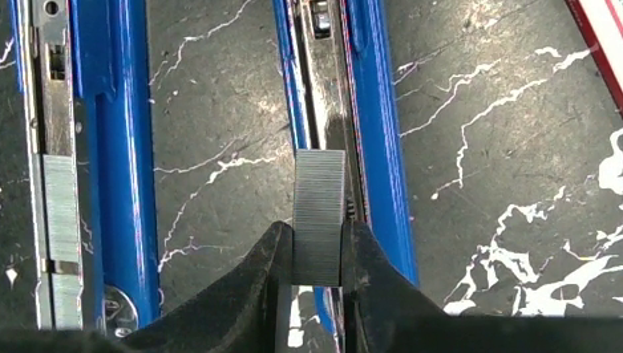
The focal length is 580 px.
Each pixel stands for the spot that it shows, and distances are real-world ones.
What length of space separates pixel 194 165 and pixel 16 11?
7.1cm

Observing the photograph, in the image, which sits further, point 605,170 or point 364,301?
point 605,170

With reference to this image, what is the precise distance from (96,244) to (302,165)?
0.09 meters

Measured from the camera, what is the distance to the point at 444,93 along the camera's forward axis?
18.3 centimetres

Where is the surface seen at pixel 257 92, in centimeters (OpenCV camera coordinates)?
(-1.8, -2.8, 19.3)

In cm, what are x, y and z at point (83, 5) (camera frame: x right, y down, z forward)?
(-6.5, -4.9, 16.7)

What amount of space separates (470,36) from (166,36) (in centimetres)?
9.9

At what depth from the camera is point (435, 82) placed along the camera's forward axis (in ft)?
0.60

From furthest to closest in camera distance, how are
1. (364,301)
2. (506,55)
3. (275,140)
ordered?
(275,140)
(506,55)
(364,301)

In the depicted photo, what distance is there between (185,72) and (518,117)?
0.11m

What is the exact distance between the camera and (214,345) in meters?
0.07

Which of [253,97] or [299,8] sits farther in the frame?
[253,97]

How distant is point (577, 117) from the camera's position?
178 millimetres

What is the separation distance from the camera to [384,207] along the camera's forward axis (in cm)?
18.6

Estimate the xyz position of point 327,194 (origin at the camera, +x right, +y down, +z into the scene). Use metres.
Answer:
(0.004, 0.004, 0.144)

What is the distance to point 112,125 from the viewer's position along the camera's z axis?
19.2cm

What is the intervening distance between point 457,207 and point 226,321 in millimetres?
127

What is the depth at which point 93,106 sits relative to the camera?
184 millimetres

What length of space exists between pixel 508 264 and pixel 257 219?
8.9 cm

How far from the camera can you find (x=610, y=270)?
0.628 feet

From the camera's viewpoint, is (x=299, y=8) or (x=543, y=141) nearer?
(x=299, y=8)

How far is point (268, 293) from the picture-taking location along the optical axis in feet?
0.32

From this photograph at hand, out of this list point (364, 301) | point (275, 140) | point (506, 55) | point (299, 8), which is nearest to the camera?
point (364, 301)
